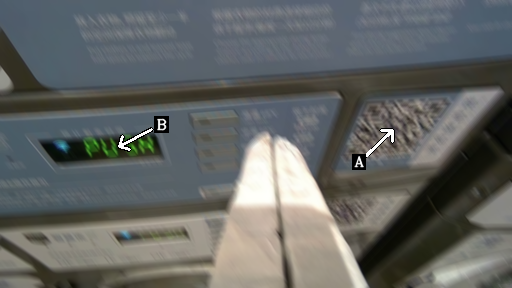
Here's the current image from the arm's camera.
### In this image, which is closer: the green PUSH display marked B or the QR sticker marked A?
green PUSH display

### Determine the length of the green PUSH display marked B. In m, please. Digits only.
0.070

